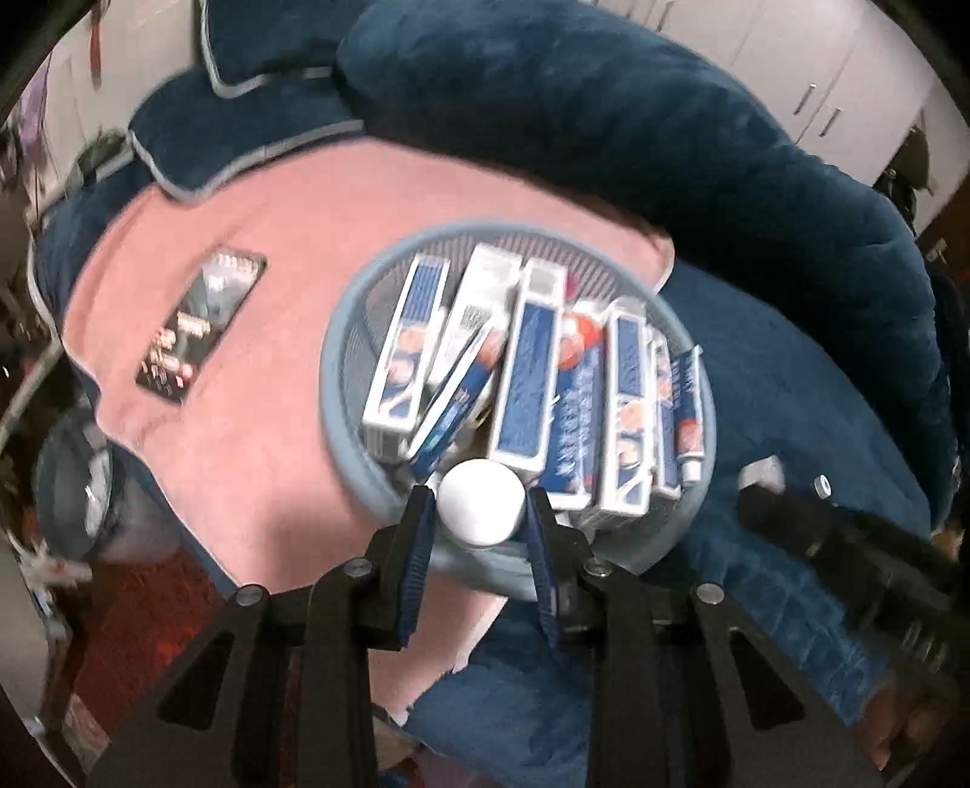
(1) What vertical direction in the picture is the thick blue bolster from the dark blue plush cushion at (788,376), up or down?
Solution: Up.
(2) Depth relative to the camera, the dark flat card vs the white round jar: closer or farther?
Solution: Farther.
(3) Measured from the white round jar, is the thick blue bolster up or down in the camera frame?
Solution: Up.
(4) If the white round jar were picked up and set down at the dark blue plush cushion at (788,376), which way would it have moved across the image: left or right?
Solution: Right.
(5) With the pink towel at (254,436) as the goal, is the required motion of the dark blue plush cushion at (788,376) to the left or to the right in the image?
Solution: Left.
